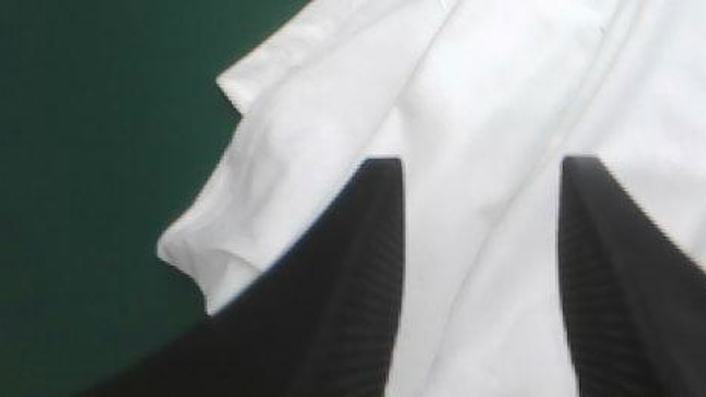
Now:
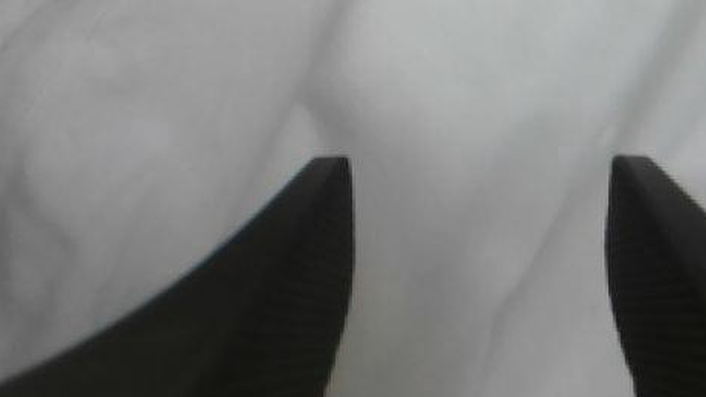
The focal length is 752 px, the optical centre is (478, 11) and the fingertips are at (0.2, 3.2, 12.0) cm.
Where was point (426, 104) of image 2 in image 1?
[454, 106]
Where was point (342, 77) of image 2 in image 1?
[416, 92]
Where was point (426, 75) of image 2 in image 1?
[456, 93]
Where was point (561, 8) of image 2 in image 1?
[527, 65]
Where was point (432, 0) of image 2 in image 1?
[462, 59]
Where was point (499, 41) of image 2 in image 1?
[494, 80]
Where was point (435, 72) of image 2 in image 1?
[460, 92]
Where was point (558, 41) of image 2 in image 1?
[524, 81]
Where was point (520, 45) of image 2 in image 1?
[505, 81]
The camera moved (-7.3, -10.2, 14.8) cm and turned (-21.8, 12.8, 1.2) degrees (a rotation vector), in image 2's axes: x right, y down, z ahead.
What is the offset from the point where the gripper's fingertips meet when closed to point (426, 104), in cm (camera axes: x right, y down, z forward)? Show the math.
Match in image 1: (454, 106)
Lens distortion: small
With the camera's turn undone = (454, 106) rotated by (21.8, -12.8, -1.2) degrees = (276, -185)
Parallax in y = -185 - 104 = -289 px
Pixels from centre = -185 - 11 = -196 px
Depth = (focal length * move down - pixels from centre * move ahead) / parallax = (752 * (-10.2) - (-196) * 14.8) / (-289) = (-7670.4 - (-2900.8)) / (-289) = -4769.6 / (-289) = 16.5 cm
Right of the camera = (x - centre x) * depth / focal length = (426 - 478) * 16.5 / 752 = -1.1 cm
Down from the camera = (y - centre y) * depth / focal length = (104 - 11) * 16.5 / 752 = 2.0 cm
Offset = (right, down, depth) - fingertips = (-1.1, 2.0, 16.5) - (0.2, 3.2, 12.0) = (-1.3, -1.2, 4.5) cm
Between the fingers? no
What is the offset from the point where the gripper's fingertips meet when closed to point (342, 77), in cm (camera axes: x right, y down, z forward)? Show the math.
Match in image 1: (416, 92)
Lens distortion: small
With the camera's turn undone = (416, 92) rotated by (21.8, -12.8, -1.2) degrees = (232, -201)
Parallax in y = -201 - 77 = -278 px
Pixels from centre = -201 - 11 = -212 px
Depth = (focal length * move down - pixels from centre * move ahead) / parallax = (752 * (-10.2) - (-212) * 14.8) / (-278) = (-7670.4 - (-3137.6)) / (-278) = -4532.8 / (-278) = 16.3 cm
Right of the camera = (x - centre x) * depth / focal length = (342 - 478) * 16.3 / 752 = -2.9 cm
Down from the camera = (y - centre y) * depth / focal length = (77 - 11) * 16.3 / 752 = 1.4 cm
Offset = (right, down, depth) - fingertips = (-2.9, 1.4, 16.3) - (0.2, 3.2, 12.0) = (-3.1, -1.8, 4.3) cm
Between the fingers? no
